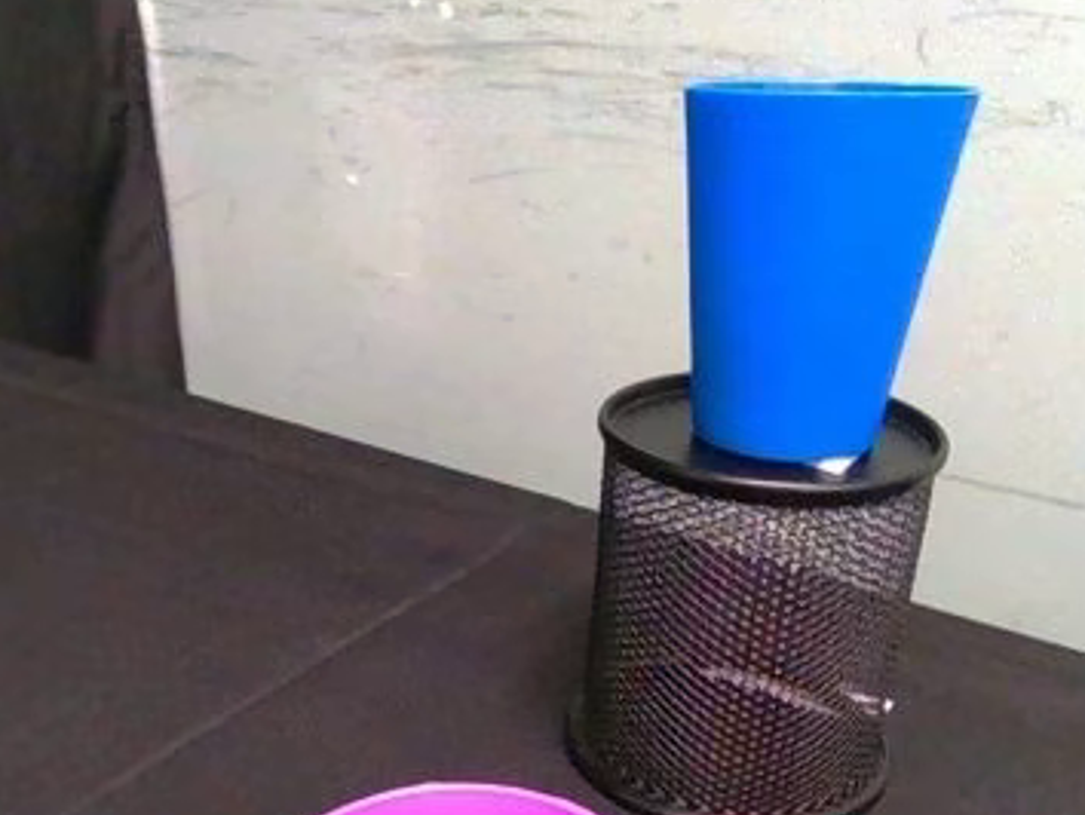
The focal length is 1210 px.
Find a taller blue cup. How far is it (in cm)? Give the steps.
Location: (816, 182)
Edges: (832, 84), (832, 458)
Size in pixels = 458 - 84 = 374 px
Actual size ≈ 8.4 cm
Depth = focal length × actual size / size in pixels = 1210 × 8.4 / 374 = 27.2 cm
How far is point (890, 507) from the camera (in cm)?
27.4
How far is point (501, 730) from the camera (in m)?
0.356
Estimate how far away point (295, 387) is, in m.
1.018
